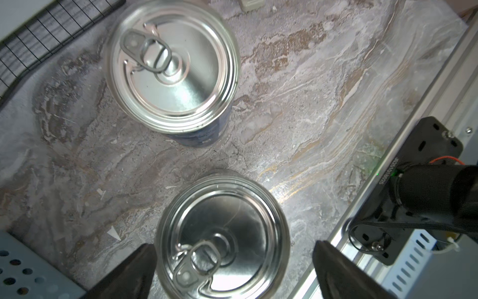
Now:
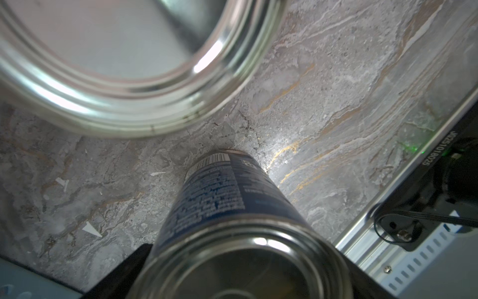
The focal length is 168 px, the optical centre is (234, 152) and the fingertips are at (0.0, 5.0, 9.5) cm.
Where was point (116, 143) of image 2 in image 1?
[144, 163]
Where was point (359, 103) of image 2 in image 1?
[318, 137]
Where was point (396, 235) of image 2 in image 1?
[371, 247]
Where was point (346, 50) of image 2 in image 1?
[303, 103]
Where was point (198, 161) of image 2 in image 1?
[201, 178]
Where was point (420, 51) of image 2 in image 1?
[355, 103]
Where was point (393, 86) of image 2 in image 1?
[341, 125]
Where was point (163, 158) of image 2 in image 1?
[176, 175]
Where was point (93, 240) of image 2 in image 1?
[113, 243]
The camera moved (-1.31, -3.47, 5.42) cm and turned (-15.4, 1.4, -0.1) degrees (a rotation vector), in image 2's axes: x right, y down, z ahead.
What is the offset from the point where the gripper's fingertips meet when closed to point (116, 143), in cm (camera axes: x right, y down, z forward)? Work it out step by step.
In image 1: (144, 163)
Lens distortion: small
With the camera's turn undone = (144, 163) rotated by (15.4, -1.4, 0.1) degrees = (137, 117)
Parallax in y = 117 − 143 = -26 px
Pixels from centre = 117 − 152 = -35 px
Depth = (focal length × move down − pixels from centre × move ahead) ÷ parallax = (168 × (-3.47) − (-35) × 5.42) ÷ (-26) = (-582.96 − (-189.7)) ÷ (-26) = -393.26 ÷ (-26) = 15.1 cm
Right of the camera = (x − centre x) × depth ÷ focal length = (116 − 234) × 15.1 ÷ 168 = -10.6 cm
Down from the camera = (y − centre y) × depth ÷ focal length = (143 − 152) × 15.1 ÷ 168 = -0.8 cm
Offset = (right, down, depth) − fingertips = (-10.6, -0.8, 15.1) − (0.0, 5.0, 9.5) = (-10.6, -5.8, 5.6) cm
If I closed now, would that point be between the fingertips? no
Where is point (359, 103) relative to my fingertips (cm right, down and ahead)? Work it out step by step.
In image 1: (318, 137)
Lens distortion: small
With the camera's turn undone = (318, 137) rotated by (15.4, -1.4, 0.1) degrees = (318, 90)
Parallax in x = 318 − 359 = -41 px
Pixels from centre = 318 − 234 = 84 px
Depth = (focal length × move right − pixels from centre × move ahead) ÷ parallax = (168 × (-1.31) − 84 × 5.42) ÷ (-41) = (-220.08 − 455.28) ÷ (-41) = -675.36 ÷ (-41) = 16.5 cm
Right of the camera ≈ 12.3 cm
Down from the camera ≈ -4.6 cm
Offset = (right, down, depth) − fingertips = (12.3, -4.6, 16.5) − (0.0, 5.0, 9.5) = (12.3, -9.6, 7.0) cm
If I closed now, would that point be between the fingertips? no
